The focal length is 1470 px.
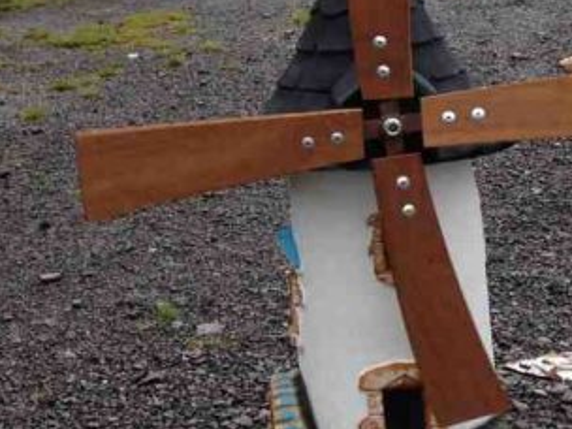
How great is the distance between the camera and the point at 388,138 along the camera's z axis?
2802 mm

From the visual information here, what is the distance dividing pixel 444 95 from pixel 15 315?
205cm

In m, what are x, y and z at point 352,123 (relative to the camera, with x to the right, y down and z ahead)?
(0.13, -0.17, 2.78)

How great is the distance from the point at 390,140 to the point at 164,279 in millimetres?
1953

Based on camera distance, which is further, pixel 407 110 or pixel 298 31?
pixel 298 31

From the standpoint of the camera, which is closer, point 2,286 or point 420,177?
point 420,177

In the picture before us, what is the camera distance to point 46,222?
5.25m

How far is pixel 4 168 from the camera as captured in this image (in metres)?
5.98

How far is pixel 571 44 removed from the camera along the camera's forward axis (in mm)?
8034

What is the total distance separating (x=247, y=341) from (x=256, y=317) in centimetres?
19

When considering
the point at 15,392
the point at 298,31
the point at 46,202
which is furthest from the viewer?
the point at 298,31

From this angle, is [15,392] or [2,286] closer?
[15,392]

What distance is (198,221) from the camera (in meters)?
5.20

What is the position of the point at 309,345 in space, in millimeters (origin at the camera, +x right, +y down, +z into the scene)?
(48, 269, 3068)

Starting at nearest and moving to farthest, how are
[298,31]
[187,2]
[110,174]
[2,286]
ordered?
[110,174], [2,286], [298,31], [187,2]

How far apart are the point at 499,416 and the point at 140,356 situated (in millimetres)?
1210

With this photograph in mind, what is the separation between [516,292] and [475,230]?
1.45m

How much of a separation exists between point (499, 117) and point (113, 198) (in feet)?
2.43

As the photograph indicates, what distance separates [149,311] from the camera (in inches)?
172

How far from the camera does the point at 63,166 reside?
6.00 metres

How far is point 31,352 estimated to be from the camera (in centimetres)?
412

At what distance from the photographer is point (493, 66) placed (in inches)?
298

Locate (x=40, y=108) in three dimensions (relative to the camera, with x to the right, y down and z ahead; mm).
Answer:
(-1184, -512, 7058)
